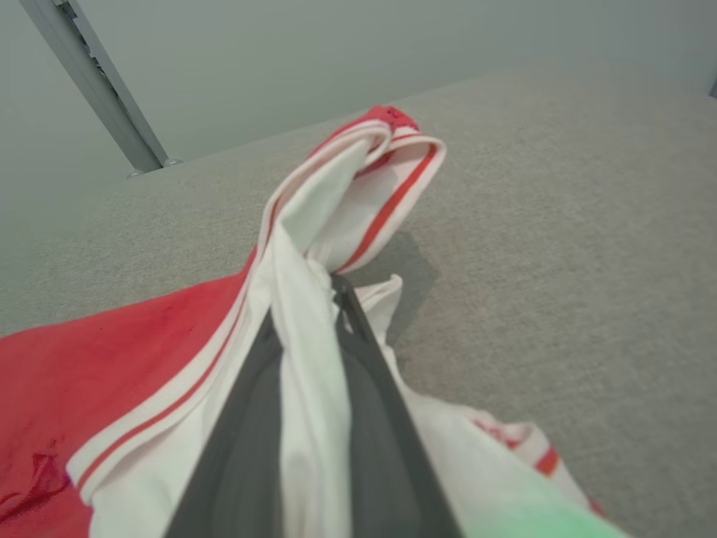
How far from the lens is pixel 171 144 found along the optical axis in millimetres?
568

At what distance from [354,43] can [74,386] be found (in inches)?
21.32

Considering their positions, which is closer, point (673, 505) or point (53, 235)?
point (673, 505)

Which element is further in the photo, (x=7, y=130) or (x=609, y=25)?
(x=609, y=25)

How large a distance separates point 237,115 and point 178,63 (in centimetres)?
10.8

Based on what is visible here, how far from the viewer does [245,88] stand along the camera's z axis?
0.529m

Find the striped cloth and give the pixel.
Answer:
(357, 180)

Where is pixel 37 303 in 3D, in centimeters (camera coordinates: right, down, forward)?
(-19.9, 2.2, 20.4)

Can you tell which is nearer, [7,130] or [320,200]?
[320,200]

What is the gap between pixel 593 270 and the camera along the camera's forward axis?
0.164 metres

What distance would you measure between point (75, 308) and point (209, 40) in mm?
443

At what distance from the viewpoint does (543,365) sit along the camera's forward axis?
140mm

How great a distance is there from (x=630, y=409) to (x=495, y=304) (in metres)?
0.056

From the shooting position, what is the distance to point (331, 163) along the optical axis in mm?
105

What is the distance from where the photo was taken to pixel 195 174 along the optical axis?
0.967 ft

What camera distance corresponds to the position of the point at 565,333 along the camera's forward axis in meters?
0.147

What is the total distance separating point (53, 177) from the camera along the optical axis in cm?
55.1

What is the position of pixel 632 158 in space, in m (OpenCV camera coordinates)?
(0.149, -0.061, 0.210)
